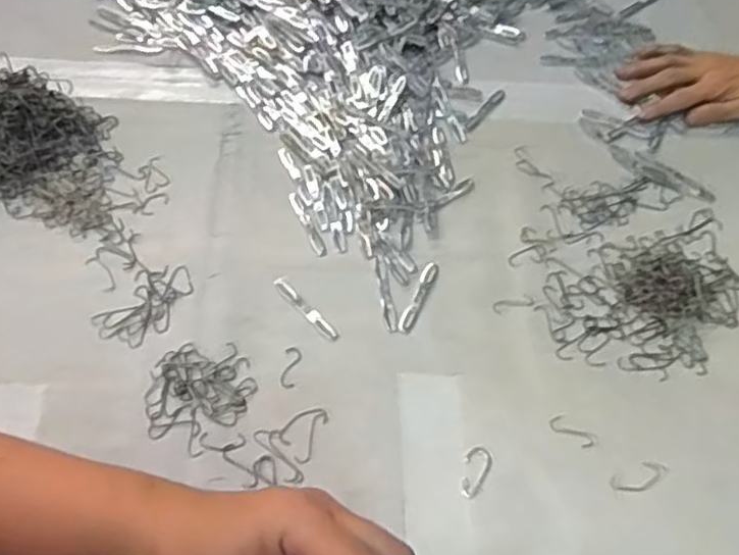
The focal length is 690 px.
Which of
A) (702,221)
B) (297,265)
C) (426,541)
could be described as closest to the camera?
(426,541)

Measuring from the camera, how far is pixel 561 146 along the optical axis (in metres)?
0.68

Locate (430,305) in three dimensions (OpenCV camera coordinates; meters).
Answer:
(0.048, 0.023, 0.565)

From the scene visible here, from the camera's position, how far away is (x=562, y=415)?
0.52m

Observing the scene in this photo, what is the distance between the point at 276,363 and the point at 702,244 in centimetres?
39.1

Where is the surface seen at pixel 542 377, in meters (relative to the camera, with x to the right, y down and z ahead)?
(0.131, 0.078, 0.538)

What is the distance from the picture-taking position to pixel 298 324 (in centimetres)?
54.5

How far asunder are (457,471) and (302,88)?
1.307ft

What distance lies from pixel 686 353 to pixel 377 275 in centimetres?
25.3

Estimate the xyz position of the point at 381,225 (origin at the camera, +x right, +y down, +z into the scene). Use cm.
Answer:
(0.9, -4.4, 60.5)

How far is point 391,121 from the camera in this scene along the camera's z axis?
662mm

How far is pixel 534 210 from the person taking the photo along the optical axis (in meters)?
0.64

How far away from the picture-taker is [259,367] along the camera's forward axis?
520 millimetres

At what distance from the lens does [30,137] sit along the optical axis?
59.3cm

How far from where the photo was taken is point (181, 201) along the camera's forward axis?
0.60 metres

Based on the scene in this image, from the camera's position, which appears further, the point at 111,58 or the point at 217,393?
the point at 111,58

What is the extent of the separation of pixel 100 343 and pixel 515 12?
0.57 metres

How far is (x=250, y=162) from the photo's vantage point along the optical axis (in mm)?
635

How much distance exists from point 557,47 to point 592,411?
42.3cm

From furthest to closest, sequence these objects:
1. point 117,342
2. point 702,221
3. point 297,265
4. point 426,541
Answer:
1. point 702,221
2. point 297,265
3. point 117,342
4. point 426,541

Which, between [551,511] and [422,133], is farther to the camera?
[422,133]

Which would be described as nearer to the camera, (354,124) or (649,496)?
(649,496)

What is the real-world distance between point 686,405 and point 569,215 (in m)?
0.19
